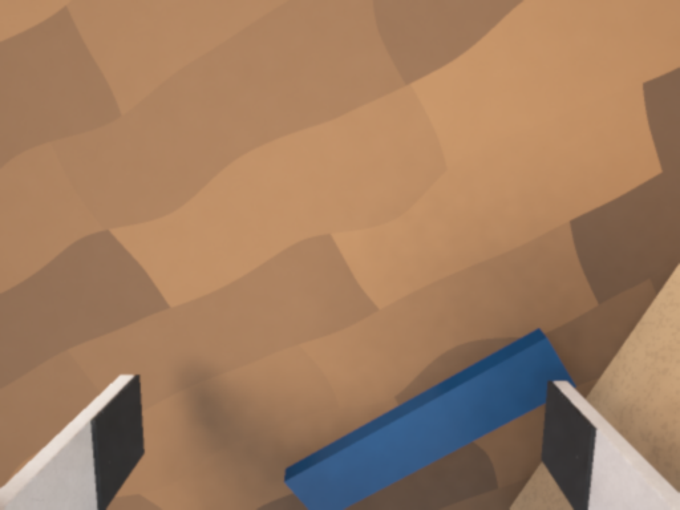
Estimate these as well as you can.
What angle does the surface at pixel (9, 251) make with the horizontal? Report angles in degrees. 0
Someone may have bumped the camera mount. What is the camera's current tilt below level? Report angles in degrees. 70
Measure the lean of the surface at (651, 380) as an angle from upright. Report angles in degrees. 0
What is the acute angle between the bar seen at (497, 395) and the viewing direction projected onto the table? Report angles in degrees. 59
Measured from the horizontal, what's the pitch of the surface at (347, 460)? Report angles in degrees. 0
